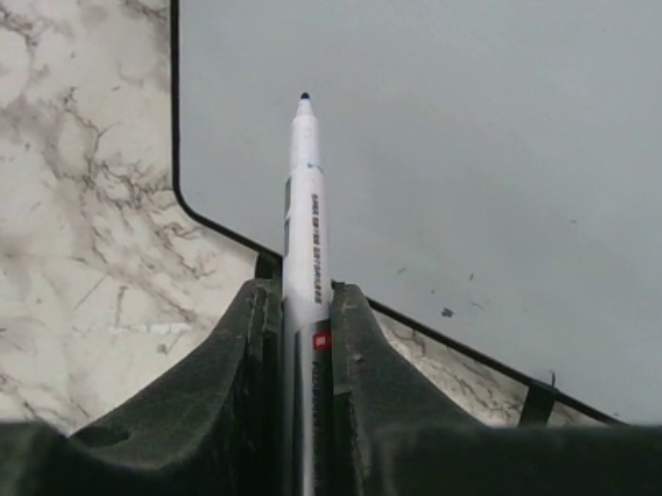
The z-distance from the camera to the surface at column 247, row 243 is 41.7 cm.
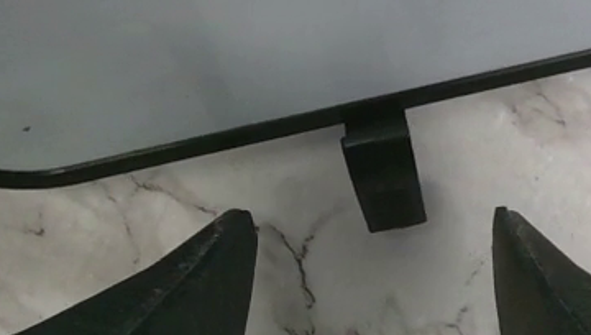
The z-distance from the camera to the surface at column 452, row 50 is 13.0 cm.
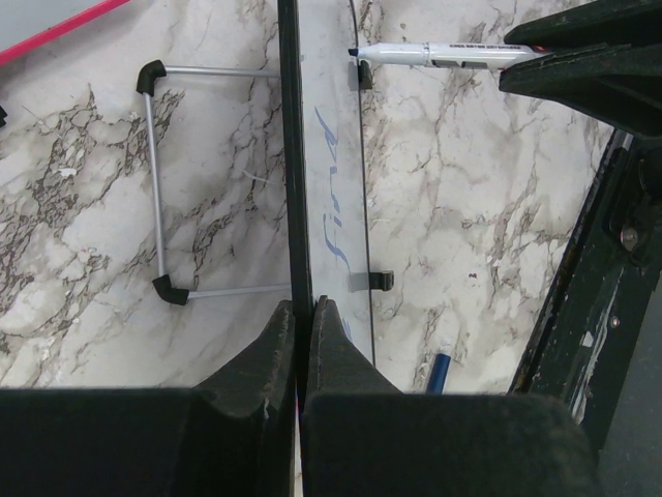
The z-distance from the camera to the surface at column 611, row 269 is 49.3 cm.
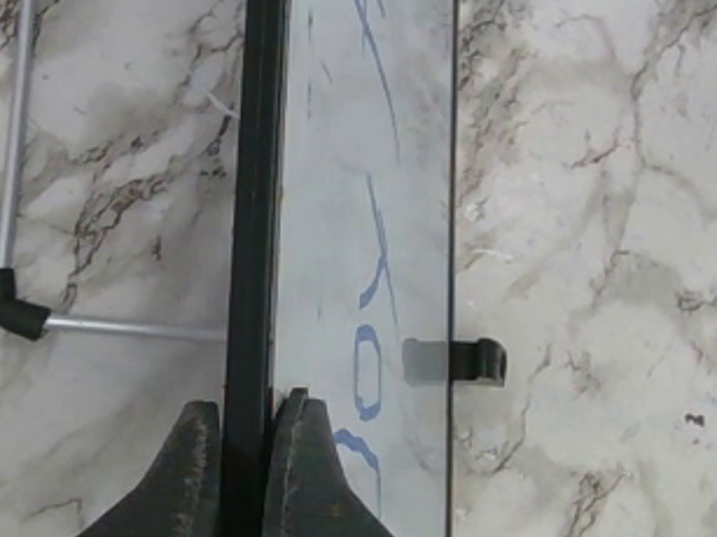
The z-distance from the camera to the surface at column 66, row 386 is 30.5 cm.
